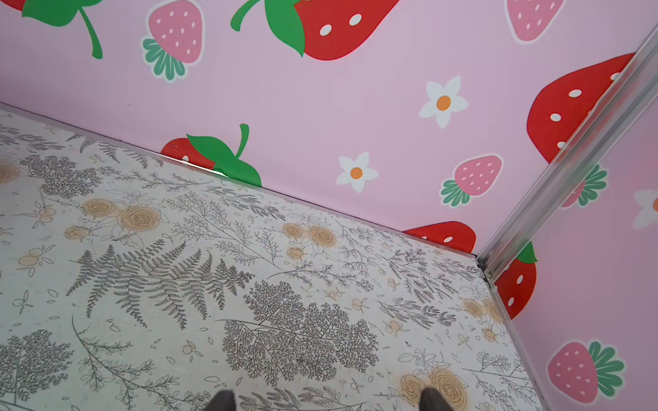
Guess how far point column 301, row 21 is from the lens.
Around 399 mm.
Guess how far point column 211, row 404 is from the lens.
Around 82 mm.
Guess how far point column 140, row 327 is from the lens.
Around 266 mm.
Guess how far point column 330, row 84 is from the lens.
Around 435 mm.
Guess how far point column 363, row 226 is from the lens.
Around 493 mm.
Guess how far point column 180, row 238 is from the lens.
Around 354 mm.
